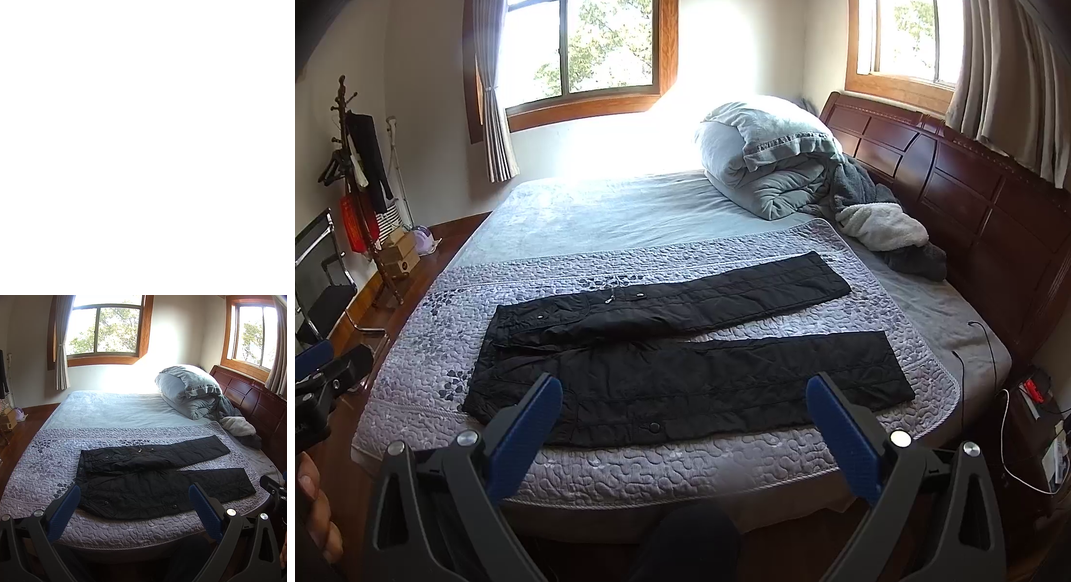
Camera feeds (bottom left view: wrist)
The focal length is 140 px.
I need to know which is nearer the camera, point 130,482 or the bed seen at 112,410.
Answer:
point 130,482
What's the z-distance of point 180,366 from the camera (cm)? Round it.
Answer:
approximately 134 cm
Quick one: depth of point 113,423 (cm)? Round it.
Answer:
approximately 103 cm
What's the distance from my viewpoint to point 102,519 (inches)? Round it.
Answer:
approximately 16 in
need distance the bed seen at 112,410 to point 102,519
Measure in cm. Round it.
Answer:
approximately 101 cm
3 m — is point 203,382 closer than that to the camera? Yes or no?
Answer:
yes
